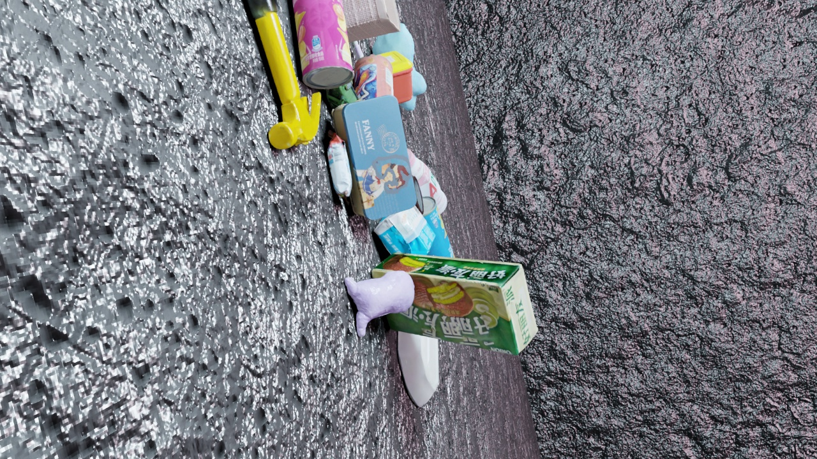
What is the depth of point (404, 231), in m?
0.962
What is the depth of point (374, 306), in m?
0.792
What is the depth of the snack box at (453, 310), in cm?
86.0
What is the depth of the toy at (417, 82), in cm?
117.7
